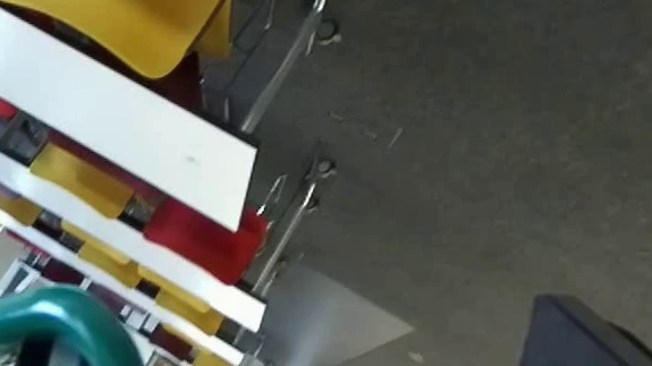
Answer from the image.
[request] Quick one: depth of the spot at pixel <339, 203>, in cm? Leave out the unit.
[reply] 392.5
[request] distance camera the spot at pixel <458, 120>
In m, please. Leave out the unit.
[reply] 2.771
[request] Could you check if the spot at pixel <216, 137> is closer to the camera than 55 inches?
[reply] No.
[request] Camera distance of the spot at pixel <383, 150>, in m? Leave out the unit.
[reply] 3.213
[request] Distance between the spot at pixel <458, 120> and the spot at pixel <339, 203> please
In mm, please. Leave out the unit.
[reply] 1250
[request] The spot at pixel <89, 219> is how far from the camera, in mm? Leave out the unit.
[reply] 3590
